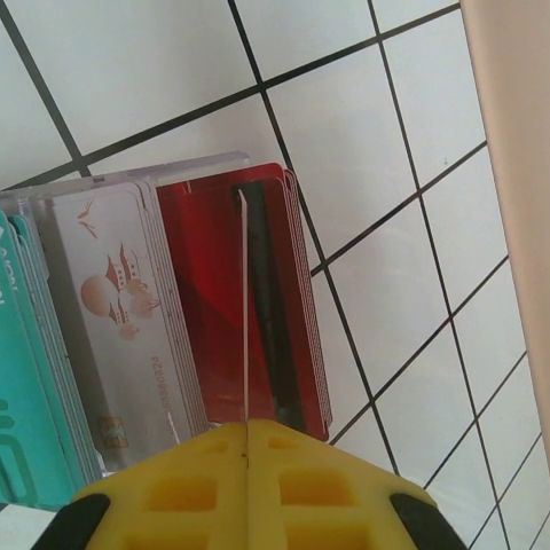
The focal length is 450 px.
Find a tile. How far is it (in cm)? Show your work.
Pixel: (337, 120)
Edges: (322, 67), (375, 219)
Size in the image = √((375 − 322)² + (219 − 67)²) = 161 px
True size ≈ 9.2 cm
Distance = focal length × true size / size in the image = 450 × 9.2 / 161 = 25.7 cm
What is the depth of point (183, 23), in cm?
19.5
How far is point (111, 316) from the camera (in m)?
0.134
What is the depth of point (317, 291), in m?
0.253
